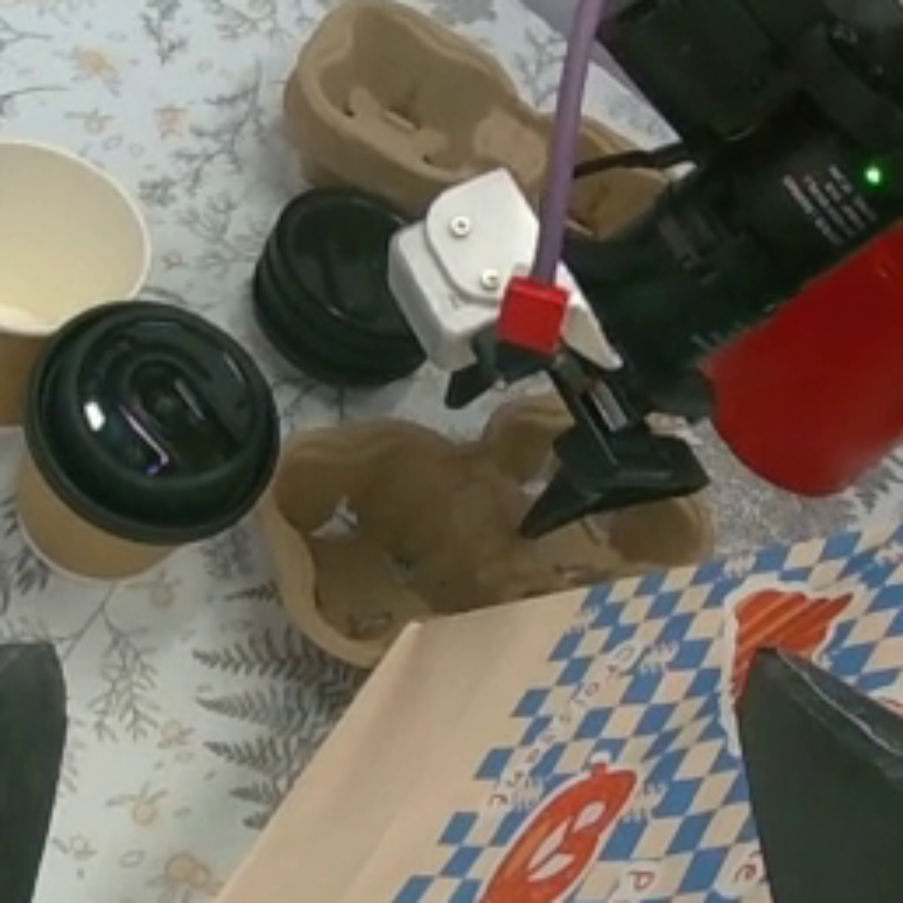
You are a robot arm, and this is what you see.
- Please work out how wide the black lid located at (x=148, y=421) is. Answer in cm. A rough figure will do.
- ~8 centimetres.
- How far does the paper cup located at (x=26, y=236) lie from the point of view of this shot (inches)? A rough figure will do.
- ~20 inches.
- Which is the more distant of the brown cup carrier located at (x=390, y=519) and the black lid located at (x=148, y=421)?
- The brown cup carrier.
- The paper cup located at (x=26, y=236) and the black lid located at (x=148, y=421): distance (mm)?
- ~108 millimetres.
